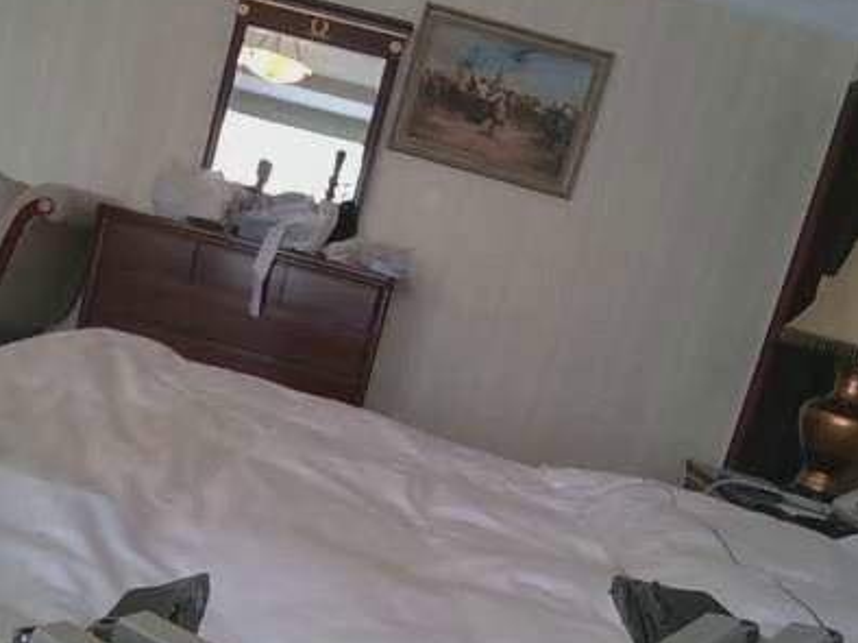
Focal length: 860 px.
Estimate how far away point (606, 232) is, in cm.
362.0
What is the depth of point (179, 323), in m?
3.30
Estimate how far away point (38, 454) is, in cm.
93.8
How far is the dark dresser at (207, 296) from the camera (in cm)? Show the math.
True size ≈ 114.7 cm
Edge pixels: (92, 266), (378, 342)
Apparent size = sqrt((378 - 92)^2 + (342 - 266)^2) = 296 px
Depth = focal length * true size / apparent size = 860 * 114.7 / 296 = 333.2 cm
